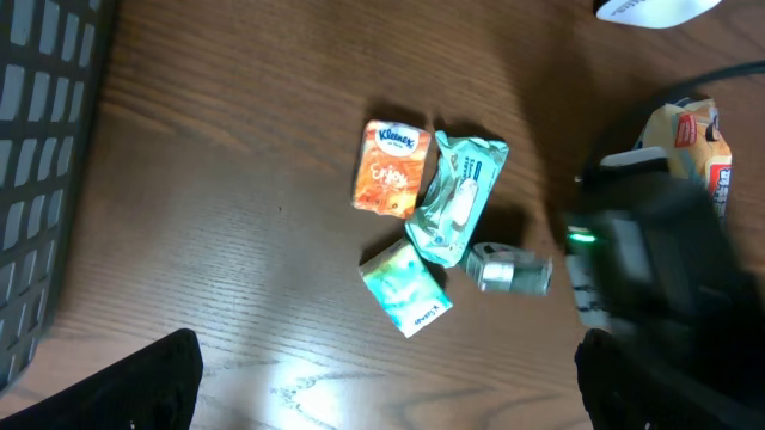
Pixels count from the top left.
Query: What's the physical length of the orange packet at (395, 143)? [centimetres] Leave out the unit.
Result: 7.5
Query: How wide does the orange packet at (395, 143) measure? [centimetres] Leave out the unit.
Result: 5.2
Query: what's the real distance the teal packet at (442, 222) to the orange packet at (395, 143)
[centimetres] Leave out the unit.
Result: 7.7
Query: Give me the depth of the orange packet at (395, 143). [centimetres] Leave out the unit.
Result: 31.3
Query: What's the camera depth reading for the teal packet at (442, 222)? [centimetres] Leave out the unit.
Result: 32.8
